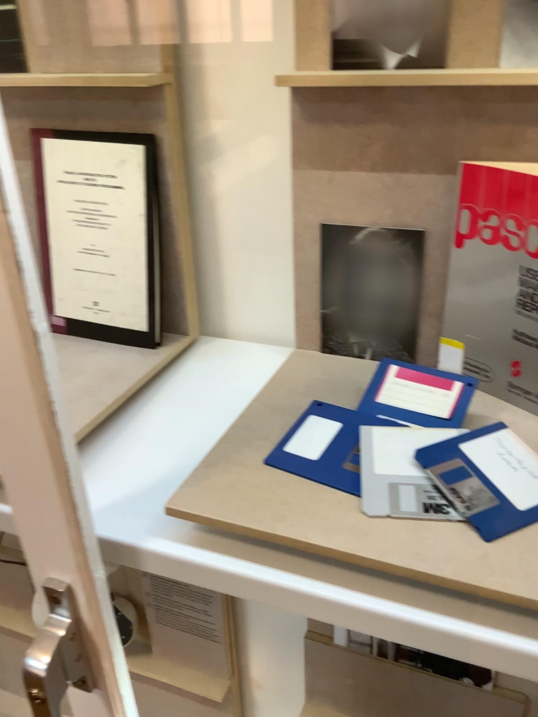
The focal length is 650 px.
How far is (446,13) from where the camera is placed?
0.56 metres

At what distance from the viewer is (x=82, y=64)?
2.23ft

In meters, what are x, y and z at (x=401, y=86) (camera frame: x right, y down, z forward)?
(0.12, -0.24, 0.57)

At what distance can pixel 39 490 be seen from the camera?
462 millimetres

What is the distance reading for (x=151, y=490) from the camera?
574 millimetres

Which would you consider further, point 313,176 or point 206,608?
point 206,608

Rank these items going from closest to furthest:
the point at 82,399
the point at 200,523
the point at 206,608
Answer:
the point at 200,523, the point at 82,399, the point at 206,608

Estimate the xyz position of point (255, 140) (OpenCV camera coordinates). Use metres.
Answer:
(-0.01, -0.24, 0.69)

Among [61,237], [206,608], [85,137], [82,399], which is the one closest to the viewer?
[82,399]

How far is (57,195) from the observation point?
74cm

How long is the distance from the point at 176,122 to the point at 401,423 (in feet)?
1.32

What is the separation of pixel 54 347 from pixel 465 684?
0.73 metres

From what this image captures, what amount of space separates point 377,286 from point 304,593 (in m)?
0.33

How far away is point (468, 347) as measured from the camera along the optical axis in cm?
64

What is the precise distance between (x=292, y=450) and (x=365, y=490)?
8cm

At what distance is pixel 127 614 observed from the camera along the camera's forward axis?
3.66ft

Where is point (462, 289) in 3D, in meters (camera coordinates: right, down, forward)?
(0.18, -0.07, 0.61)

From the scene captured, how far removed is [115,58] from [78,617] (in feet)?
1.77

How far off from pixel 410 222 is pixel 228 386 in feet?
0.85

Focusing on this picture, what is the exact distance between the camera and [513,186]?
0.54 m

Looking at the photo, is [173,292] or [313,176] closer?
[313,176]

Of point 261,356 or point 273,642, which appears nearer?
point 261,356

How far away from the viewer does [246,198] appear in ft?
2.39
